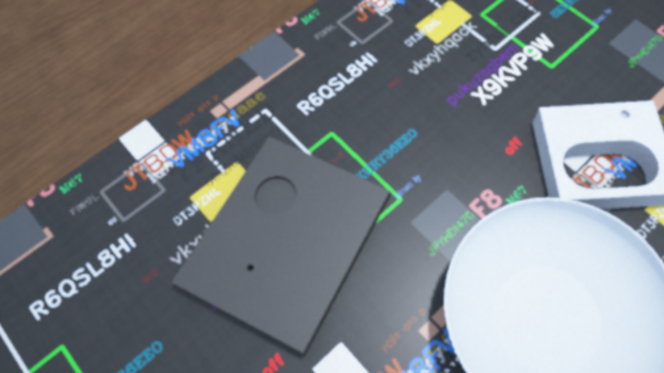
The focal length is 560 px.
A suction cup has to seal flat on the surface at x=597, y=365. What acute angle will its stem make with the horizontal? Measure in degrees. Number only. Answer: 64
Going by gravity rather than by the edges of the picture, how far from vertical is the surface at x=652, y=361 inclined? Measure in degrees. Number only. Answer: 40
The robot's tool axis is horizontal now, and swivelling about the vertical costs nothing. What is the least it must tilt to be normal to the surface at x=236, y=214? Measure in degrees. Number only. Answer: 90
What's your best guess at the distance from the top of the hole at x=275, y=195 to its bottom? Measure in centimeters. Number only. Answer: 0.3
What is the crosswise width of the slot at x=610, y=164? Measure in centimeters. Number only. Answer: 3.3
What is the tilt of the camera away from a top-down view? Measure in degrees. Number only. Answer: 25
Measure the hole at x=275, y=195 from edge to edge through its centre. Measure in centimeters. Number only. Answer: 2.6
